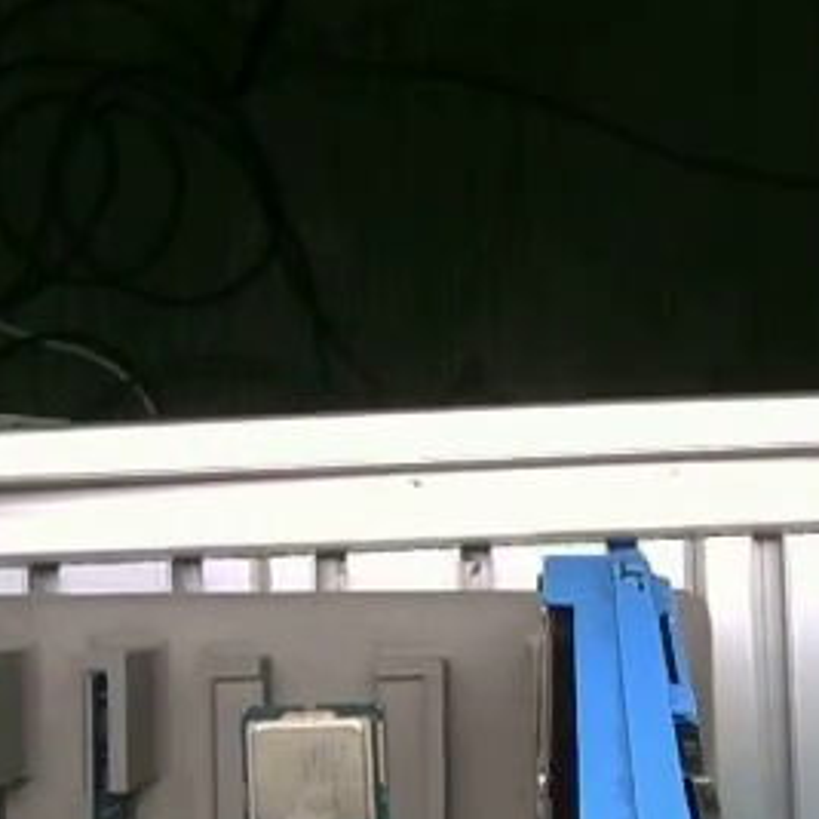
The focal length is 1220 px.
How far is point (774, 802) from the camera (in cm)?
33.4
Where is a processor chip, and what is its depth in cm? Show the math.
Position in the image: (311, 759)
Edge pixels: (248, 780), (383, 776)
Size in pixels = √((383 - 248)² + (780 - 776)²) = 135 px
Actual size ≈ 3.5 cm
Depth = focal length × actual size / size in pixels = 1220 × 3.5 / 135 = 31.6 cm
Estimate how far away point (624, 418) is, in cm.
33.2
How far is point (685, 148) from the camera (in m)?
1.183
